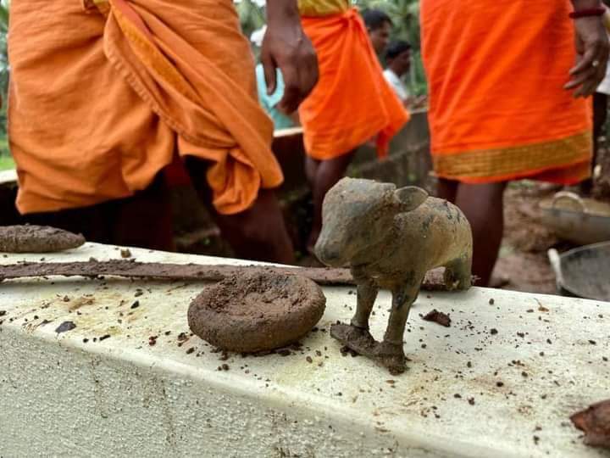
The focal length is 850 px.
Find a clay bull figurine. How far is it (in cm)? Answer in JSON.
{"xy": [391, 254], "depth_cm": 48.4}
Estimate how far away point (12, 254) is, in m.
0.671
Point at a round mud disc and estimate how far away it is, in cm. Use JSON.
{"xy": [256, 310], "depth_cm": 53.1}
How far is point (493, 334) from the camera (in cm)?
52.7
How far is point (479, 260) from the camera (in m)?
0.764
